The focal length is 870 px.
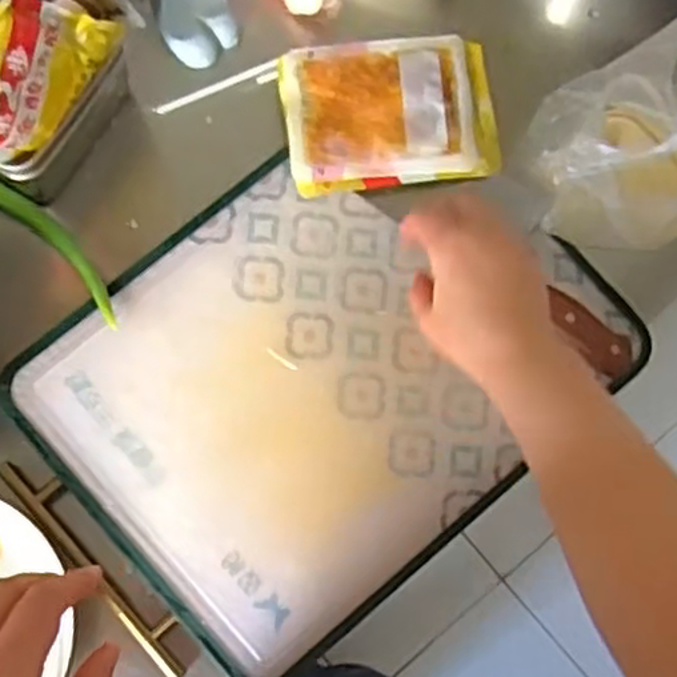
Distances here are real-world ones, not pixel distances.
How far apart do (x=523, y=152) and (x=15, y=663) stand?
21.27 inches

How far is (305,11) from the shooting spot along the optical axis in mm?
726

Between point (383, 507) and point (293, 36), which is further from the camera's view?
point (293, 36)

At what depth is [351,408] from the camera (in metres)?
0.637

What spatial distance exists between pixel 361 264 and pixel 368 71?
5.67 inches

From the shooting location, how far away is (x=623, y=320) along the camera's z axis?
666mm

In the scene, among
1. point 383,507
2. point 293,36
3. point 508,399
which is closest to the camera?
point 508,399

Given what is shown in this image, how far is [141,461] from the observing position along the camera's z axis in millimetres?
614

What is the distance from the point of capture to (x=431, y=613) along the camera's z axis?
1330 mm

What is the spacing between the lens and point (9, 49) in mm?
527

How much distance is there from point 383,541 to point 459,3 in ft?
1.507

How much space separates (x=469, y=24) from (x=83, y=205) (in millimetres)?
360

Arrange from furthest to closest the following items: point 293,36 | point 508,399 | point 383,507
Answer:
point 293,36, point 383,507, point 508,399

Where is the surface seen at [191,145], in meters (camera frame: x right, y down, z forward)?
(-0.142, -0.180, 0.878)

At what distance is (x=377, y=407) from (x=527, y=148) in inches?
9.43

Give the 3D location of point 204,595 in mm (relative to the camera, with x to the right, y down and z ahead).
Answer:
(-94, 181, 592)

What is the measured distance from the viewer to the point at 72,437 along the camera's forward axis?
2.028ft

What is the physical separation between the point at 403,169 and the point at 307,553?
0.291 meters

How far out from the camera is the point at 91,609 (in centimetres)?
58.6

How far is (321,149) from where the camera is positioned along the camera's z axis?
67.4cm

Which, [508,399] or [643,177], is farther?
[643,177]

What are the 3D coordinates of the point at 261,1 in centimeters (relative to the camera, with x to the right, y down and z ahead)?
(-6.2, -26.5, 75.3)
